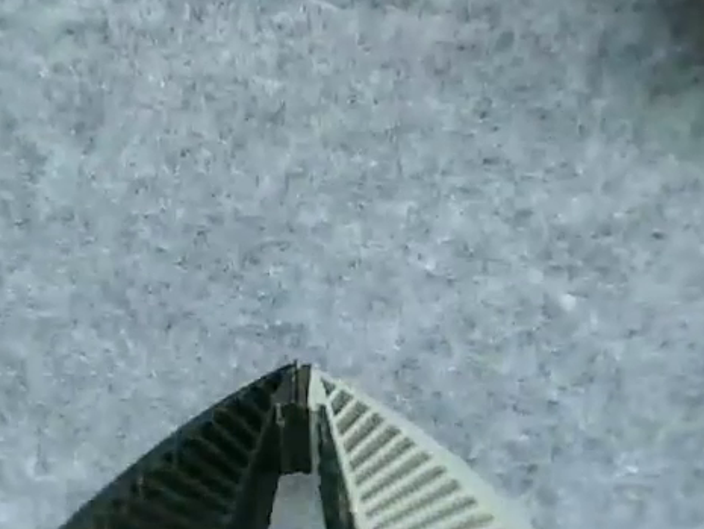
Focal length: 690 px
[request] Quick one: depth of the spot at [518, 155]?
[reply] Approx. 12.0 cm
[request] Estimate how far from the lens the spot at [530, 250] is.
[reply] Approx. 12.1 cm
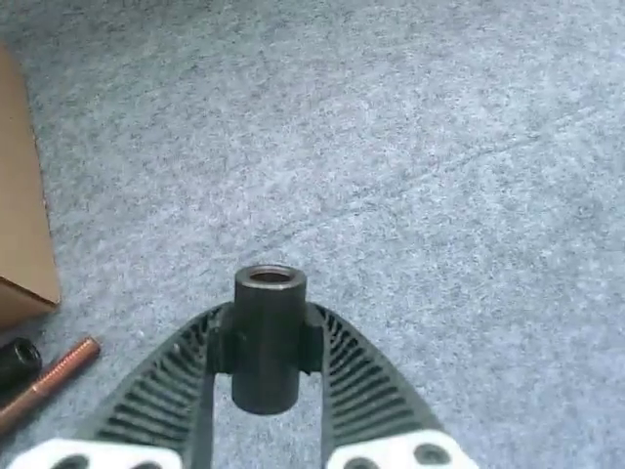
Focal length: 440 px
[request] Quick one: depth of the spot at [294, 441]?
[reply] Approx. 17.6 cm
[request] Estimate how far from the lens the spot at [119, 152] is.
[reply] Approx. 24.8 cm
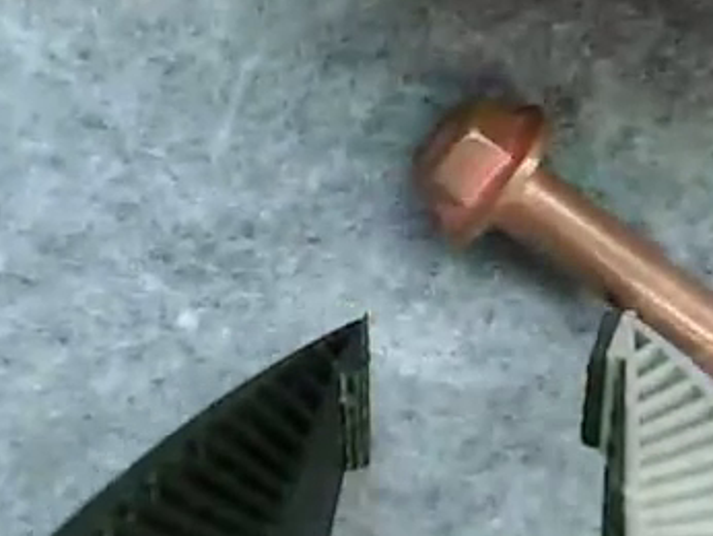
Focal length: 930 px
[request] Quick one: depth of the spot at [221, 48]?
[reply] Approx. 11.2 cm
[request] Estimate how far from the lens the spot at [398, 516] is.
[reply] Approx. 13.2 cm
